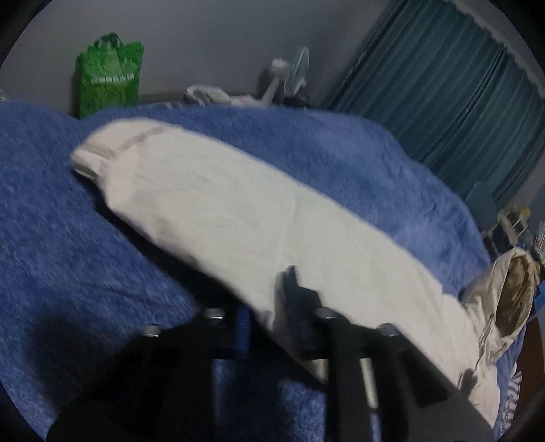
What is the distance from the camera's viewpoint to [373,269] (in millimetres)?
166

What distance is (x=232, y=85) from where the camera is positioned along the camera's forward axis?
1.292 m

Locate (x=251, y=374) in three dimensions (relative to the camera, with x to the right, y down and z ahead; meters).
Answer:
(-0.010, 0.081, 0.091)

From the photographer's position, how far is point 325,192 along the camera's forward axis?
0.809ft

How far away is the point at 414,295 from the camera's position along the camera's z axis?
0.566 feet

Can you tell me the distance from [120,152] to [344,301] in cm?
19.6

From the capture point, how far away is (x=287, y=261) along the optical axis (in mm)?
129

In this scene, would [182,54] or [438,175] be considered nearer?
[182,54]

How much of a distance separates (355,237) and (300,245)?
69mm

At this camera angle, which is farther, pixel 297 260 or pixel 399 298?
pixel 399 298

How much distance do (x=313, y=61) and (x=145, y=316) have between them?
7.137 feet

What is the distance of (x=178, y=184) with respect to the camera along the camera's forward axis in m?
0.127

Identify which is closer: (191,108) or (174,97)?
(191,108)

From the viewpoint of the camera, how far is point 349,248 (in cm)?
16.8

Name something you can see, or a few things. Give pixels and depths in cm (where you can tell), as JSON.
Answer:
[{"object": "green bag", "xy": [108, 75]}, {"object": "small fan", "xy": [292, 75], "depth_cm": 124.0}]

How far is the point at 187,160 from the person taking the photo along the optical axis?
0.144 meters

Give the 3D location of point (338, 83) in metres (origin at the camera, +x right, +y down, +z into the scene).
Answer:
(0.712, -1.464, 1.779)

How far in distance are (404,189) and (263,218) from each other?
0.538 meters
